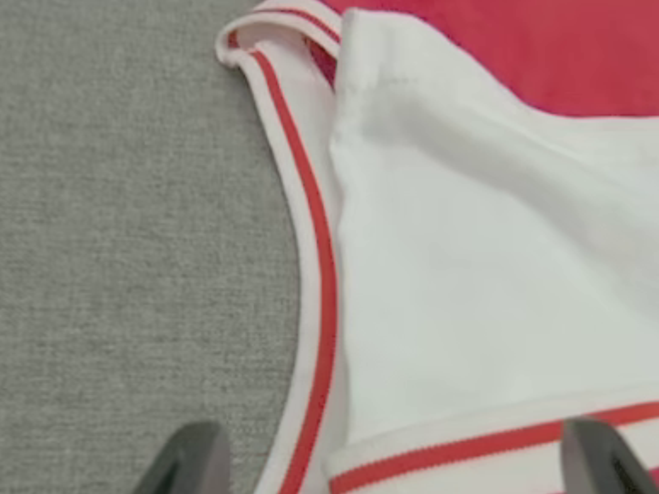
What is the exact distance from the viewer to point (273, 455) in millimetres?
155

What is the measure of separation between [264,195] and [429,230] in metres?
0.04

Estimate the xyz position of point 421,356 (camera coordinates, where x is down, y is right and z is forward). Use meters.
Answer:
(0.022, 0.018, 0.162)

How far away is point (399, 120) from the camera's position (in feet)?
0.67

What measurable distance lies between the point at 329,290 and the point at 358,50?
64 mm

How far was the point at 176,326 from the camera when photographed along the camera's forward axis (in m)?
0.17

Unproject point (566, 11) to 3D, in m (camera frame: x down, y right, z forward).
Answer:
(-0.072, 0.073, 0.264)

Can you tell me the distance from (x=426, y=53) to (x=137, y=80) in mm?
73

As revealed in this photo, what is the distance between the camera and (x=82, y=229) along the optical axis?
0.19 meters

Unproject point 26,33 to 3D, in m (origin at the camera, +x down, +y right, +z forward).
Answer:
(-0.053, -0.077, 0.232)

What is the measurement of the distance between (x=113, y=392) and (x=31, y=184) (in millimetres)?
58

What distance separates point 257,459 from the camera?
154mm

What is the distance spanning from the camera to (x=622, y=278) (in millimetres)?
182

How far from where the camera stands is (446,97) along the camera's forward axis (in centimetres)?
20.2

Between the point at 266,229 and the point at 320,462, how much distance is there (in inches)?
2.39

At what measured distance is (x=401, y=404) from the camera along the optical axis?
0.15 m

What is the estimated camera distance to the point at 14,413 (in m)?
0.16

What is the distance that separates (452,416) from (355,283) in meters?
0.04
